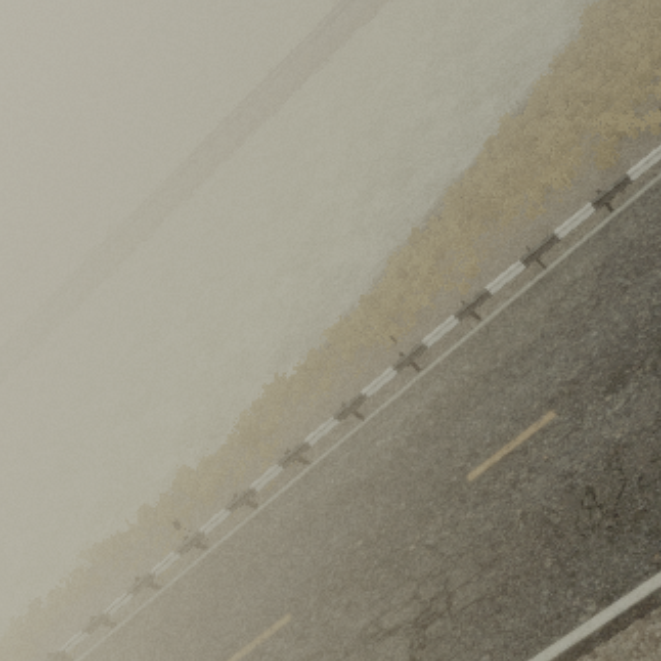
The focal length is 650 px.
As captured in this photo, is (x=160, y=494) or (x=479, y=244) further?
(x=160, y=494)

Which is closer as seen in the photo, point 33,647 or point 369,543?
point 369,543

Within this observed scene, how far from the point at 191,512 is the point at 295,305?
26.5ft

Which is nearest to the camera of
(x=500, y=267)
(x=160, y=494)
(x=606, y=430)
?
(x=606, y=430)

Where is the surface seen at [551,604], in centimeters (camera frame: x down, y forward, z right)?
(449, 1077, 369)

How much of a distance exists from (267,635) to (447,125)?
703 inches

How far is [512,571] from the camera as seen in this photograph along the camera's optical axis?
11.6 m

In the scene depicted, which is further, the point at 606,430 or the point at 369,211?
the point at 369,211

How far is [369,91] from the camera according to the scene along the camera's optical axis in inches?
1261

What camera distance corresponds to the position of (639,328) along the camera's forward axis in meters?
12.1

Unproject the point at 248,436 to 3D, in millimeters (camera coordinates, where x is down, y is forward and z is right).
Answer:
(3079, 20039, -2304)

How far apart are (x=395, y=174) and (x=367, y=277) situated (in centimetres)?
533

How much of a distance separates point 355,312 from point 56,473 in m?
20.3

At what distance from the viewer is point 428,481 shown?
46.3 ft

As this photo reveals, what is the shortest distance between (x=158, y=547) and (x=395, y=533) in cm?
1021

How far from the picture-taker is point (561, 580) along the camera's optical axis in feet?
35.5

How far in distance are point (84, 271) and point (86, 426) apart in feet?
60.1

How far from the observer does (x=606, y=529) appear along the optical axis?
35.0ft

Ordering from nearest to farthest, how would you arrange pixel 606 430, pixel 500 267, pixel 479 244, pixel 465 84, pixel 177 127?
pixel 606 430 → pixel 500 267 → pixel 479 244 → pixel 465 84 → pixel 177 127

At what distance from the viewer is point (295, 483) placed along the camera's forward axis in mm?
17724
